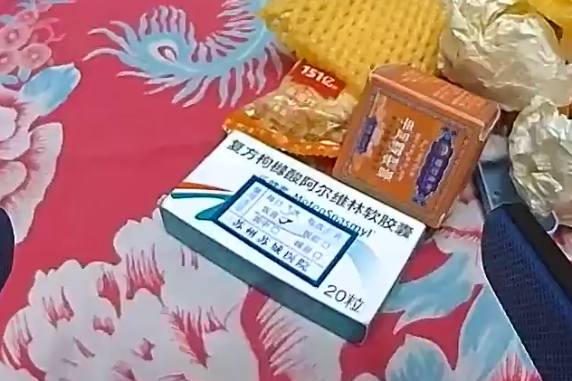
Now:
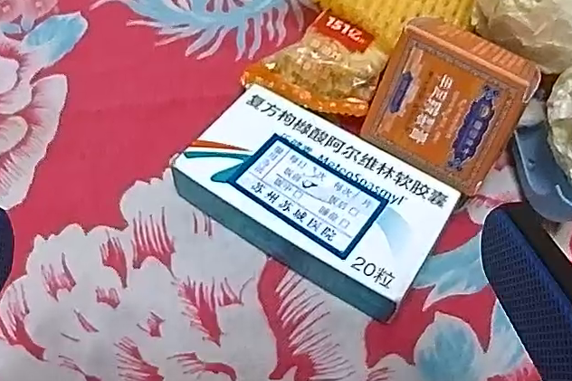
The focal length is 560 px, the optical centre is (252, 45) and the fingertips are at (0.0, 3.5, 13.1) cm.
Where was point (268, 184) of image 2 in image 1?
[247, 221]
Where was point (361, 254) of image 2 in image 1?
[333, 283]
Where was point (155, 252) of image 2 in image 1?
[146, 284]
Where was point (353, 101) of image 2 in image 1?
[327, 144]
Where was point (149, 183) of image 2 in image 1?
[140, 222]
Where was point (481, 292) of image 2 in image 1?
[448, 316]
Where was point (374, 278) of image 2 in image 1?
[345, 304]
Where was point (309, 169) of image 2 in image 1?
[284, 207]
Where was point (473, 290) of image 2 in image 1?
[442, 314]
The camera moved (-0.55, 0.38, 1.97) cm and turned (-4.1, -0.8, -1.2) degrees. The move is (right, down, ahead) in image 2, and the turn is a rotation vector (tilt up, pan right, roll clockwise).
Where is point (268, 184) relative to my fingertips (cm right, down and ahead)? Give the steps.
In image 1: (247, 221)
Lens distortion: small
Without the rotation = (247, 221) rotated by (4.1, 0.8, 1.2) degrees = (252, 178)
Disparity in x = 252 − 268 = -16 px
Pixels from centre = 252 − 252 = 0 px
Depth = (focal length × move right − pixels from centre × move ahead) / disparity = (560 × (-0.55) − 0 × 1.97) / (-16) = (-308 − 0) / (-16) = -308 / (-16) = 19.2 cm
Right of the camera = (x − centre x) × depth / focal length = (268 − 252) × 19.2 / 560 = 0.5 cm
Down from the camera = (y − centre y) × depth / focal length = (184 − 45) × 19.2 / 560 = 4.8 cm
From the fingertips = (right, down, depth) − fingertips = (0.5, 4.8, 19.2) − (0.0, 3.5, 13.1) = (0.5, 1.3, 6.1) cm
Would the fingertips close on that exact spot? no
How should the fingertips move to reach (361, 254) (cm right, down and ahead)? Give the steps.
In image 1: (333, 283)
Lens distortion: large, but it has little effect on this depth
Without the rotation = (333, 283) rotated by (4.1, 0.8, 1.2) degrees = (334, 239)
Disparity in x = 334 − 361 = -27 px
Pixels from centre = 334 − 252 = 82 px
Depth = (focal length × move right − pixels from centre × move ahead) / disparity = (560 × (-0.55) − 82 × 1.97) / (-27) = (-308 − 161.54) / (-27) = -469.54 / (-27) = 17.4 cm
Right of the camera ≈ 3.6 cm
Down from the camera ≈ 6.9 cm
From the fingertips = (right, down, depth) − fingertips = (3.6, 6.9, 17.4) − (0.0, 3.5, 13.1) = (3.6, 3.4, 4.3) cm
Would the fingertips close on that exact spot? no
